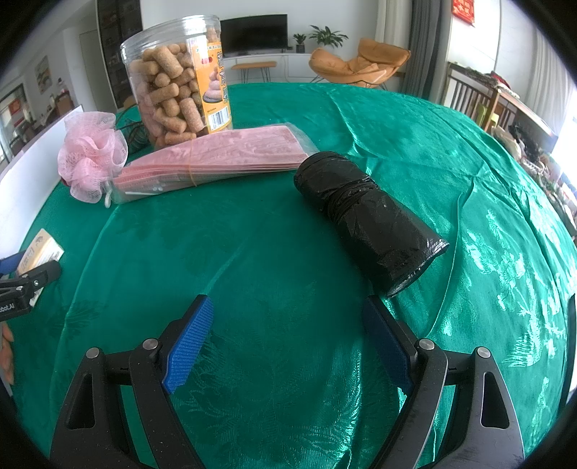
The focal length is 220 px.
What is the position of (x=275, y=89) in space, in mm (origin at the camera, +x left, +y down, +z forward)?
(20, -297, 371)

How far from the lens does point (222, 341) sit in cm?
10.5

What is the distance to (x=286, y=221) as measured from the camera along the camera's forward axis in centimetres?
15.5

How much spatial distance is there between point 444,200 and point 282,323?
0.597 feet

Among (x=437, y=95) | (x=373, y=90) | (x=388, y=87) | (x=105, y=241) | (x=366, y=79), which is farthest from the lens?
(x=388, y=87)

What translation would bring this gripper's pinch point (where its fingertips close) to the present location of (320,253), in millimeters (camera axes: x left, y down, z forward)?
(-20, -27, 9)

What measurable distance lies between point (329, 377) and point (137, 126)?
0.33 meters

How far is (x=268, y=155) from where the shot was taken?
18.8 centimetres

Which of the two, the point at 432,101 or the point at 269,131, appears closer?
the point at 269,131

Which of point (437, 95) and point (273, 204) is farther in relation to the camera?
point (437, 95)

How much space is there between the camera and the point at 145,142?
0.795ft

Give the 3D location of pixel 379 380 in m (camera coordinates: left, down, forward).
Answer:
(-0.048, 0.071, 0.089)

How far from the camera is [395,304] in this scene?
114mm

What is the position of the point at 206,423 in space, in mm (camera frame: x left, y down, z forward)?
(39, 91, 76)

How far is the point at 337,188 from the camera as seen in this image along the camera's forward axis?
13.4 cm

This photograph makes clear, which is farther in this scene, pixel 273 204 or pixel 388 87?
pixel 388 87

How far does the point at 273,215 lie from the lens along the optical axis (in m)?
0.16

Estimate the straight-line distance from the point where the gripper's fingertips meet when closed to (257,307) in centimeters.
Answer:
2.0

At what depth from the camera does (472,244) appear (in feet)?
0.45

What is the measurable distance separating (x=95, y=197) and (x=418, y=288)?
0.29 m

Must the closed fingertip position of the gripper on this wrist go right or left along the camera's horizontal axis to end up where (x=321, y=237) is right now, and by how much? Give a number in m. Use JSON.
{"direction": "right", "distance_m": 0.023}

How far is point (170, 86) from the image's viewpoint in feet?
0.50

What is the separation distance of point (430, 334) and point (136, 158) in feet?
1.16

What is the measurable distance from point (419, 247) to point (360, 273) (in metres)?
0.04

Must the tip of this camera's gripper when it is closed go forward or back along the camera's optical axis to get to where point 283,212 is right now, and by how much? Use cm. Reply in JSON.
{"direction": "forward", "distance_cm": 3.1}

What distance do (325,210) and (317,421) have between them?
0.12 meters

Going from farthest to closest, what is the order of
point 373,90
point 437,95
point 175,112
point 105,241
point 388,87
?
point 388,87, point 437,95, point 373,90, point 175,112, point 105,241
